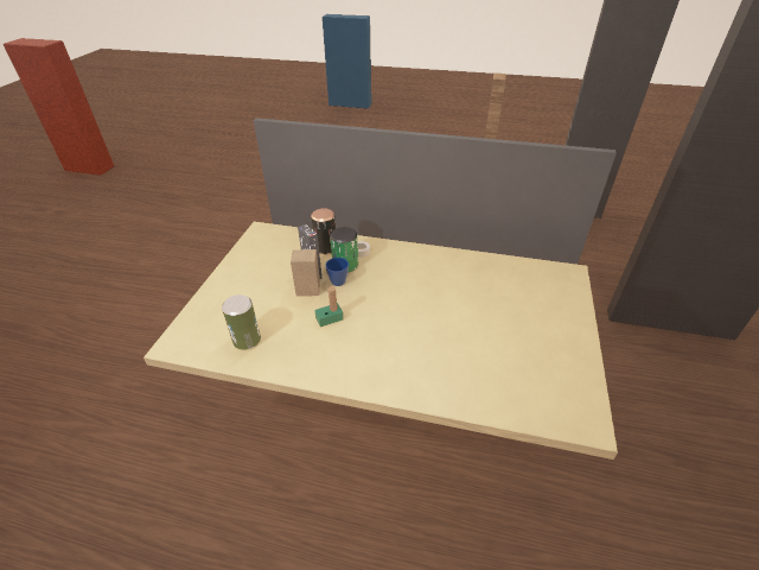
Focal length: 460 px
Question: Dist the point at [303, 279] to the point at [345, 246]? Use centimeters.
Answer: about 15 cm

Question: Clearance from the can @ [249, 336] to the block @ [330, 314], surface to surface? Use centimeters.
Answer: about 14 cm

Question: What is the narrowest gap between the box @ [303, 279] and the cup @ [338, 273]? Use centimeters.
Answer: about 2 cm

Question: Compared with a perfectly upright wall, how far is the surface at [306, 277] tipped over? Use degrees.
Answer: about 0°

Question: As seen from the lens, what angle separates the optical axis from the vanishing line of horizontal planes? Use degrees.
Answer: about 41°

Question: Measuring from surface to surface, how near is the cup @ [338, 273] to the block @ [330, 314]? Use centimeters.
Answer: about 9 cm

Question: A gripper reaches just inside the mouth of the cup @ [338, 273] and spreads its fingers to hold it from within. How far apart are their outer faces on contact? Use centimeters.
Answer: about 6 cm

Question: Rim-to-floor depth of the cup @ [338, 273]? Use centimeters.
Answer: about 5 cm

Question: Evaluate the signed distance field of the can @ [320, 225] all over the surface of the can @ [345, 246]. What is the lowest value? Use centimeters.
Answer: about 3 cm

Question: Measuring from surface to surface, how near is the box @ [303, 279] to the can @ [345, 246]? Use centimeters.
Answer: about 7 cm

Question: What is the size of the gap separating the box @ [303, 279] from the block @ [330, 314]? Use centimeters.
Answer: about 7 cm

